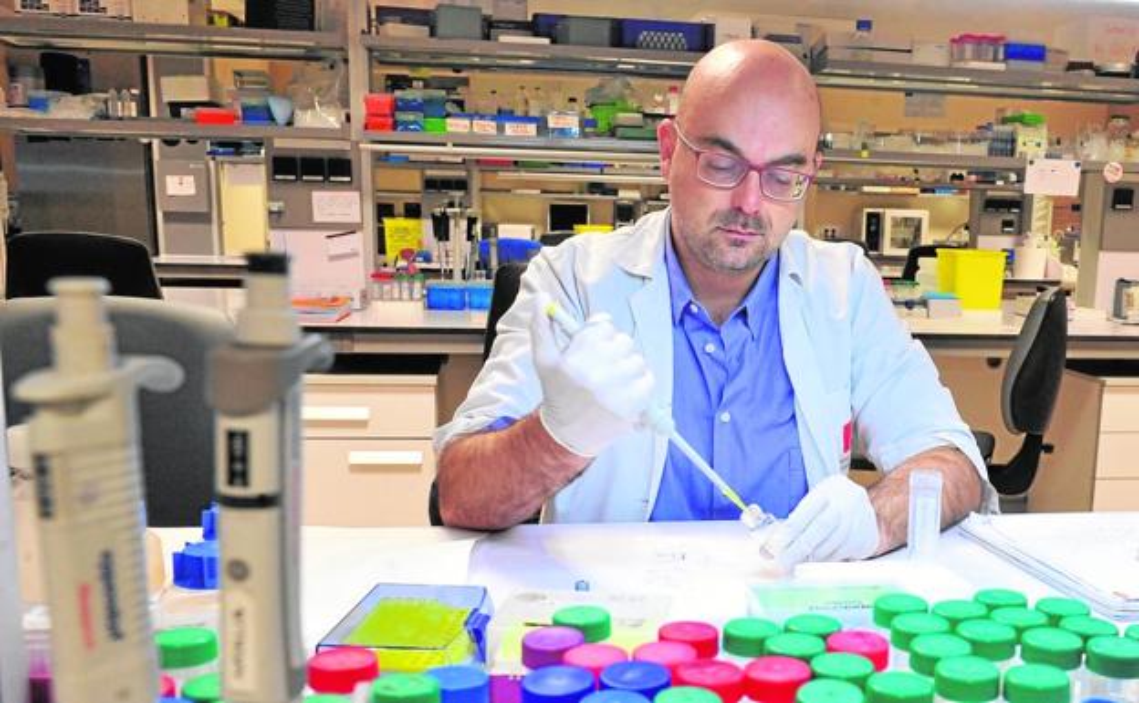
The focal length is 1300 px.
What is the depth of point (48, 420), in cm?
61.0
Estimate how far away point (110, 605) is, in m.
0.63
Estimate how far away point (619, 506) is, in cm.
131.3
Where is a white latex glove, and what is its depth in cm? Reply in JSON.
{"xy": [588, 382], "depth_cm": 98.1}
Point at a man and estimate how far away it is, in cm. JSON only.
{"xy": [710, 349], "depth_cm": 135.7}
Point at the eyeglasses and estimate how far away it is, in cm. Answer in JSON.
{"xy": [741, 168], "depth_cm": 130.5}
